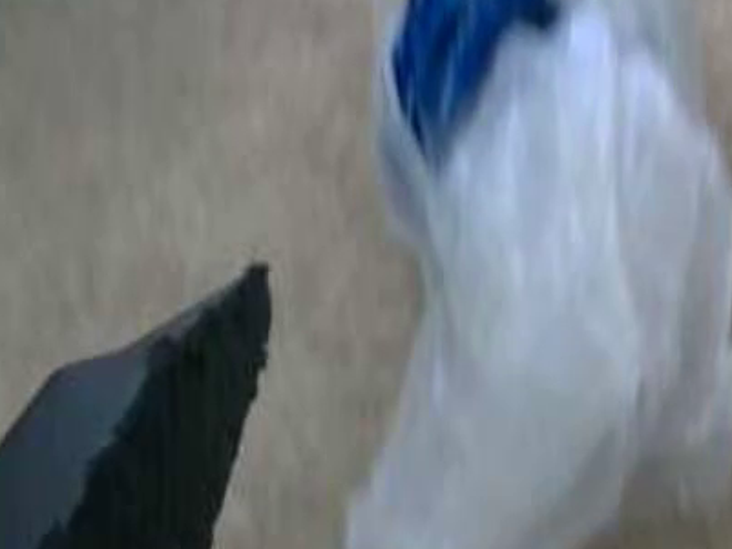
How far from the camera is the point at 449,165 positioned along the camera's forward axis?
0.525 feet

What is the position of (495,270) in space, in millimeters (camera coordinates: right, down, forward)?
(22, -1, 145)

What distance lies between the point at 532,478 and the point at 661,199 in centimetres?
4.1

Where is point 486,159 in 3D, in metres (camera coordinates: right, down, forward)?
(0.021, -0.015, 0.151)

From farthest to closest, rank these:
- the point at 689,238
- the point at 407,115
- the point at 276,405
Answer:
the point at 276,405 > the point at 407,115 > the point at 689,238

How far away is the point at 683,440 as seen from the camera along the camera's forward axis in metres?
0.151

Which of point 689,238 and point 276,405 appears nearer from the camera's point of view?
point 689,238

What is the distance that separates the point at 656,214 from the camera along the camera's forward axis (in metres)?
0.132

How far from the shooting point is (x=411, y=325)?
0.654 ft

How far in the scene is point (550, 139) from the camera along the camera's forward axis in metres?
0.142

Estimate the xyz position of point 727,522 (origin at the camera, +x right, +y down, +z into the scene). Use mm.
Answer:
(67, 35, 155)

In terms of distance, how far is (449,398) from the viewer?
154 millimetres

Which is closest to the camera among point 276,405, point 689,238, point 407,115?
point 689,238

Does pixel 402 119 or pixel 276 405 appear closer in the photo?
pixel 402 119

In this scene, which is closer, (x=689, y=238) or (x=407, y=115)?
(x=689, y=238)

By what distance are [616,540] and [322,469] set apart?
6.3cm

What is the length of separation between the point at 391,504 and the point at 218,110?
0.117 metres

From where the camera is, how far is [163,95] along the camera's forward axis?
26.5 cm

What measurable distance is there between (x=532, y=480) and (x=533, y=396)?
1.2cm

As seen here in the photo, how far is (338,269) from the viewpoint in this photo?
0.213m

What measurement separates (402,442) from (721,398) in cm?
6.0

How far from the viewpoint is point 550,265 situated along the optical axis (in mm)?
138

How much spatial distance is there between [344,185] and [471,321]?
0.274 feet
